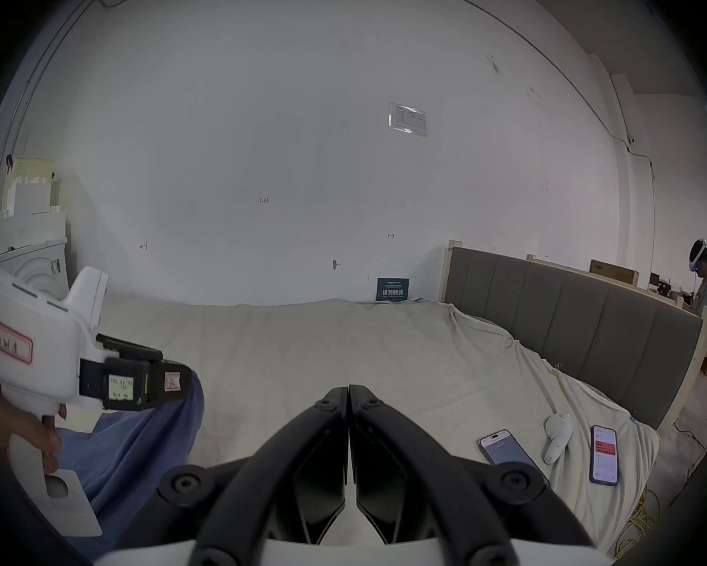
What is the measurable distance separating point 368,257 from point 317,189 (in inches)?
16.08

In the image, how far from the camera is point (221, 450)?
0.269 metres

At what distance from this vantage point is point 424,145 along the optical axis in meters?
1.063

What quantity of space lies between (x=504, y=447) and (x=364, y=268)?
37.50 inches

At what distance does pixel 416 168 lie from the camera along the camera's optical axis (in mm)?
1084

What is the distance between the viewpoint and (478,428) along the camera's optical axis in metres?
0.354

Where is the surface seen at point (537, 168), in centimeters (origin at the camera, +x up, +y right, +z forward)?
(90.9, 144.2, 129.3)

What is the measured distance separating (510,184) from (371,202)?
1.033 m

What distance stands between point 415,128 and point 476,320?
1.001 m

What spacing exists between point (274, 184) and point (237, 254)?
1.168 ft

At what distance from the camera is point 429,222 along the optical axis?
1168 mm

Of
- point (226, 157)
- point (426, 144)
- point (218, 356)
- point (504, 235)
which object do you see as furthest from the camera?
point (504, 235)

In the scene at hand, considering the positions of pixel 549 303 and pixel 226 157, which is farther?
pixel 226 157

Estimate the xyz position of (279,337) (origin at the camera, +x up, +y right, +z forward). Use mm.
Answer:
(-169, -232, 688)

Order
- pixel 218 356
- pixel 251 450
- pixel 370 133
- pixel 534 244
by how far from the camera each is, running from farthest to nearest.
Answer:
pixel 534 244
pixel 370 133
pixel 218 356
pixel 251 450

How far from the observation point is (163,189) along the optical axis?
0.802 meters

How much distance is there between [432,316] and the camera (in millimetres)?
923

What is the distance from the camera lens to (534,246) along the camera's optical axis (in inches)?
56.54

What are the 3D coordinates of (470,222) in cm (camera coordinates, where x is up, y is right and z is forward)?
(36.2, 69.5, 123.4)

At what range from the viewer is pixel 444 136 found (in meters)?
1.077

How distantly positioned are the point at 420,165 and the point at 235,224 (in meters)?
0.958

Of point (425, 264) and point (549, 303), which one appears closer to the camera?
point (549, 303)

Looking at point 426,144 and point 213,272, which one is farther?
point 426,144
